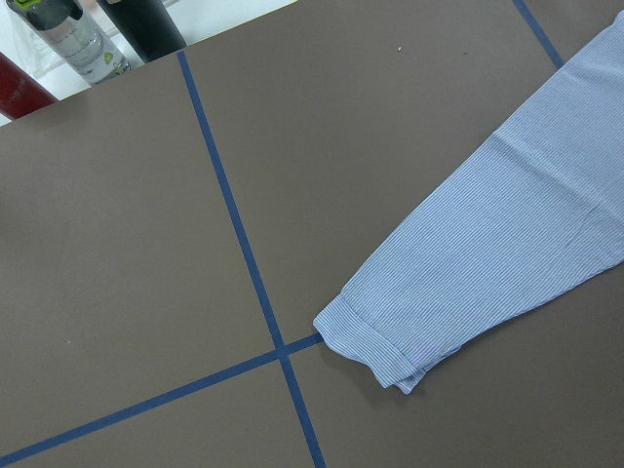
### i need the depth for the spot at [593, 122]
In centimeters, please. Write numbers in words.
forty-nine centimetres

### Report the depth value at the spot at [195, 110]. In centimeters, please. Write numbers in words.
fifty-six centimetres

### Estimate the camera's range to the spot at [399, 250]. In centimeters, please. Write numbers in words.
forty-eight centimetres

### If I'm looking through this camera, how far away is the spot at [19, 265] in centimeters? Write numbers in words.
fifty-three centimetres

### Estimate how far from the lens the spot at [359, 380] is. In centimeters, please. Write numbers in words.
forty-five centimetres

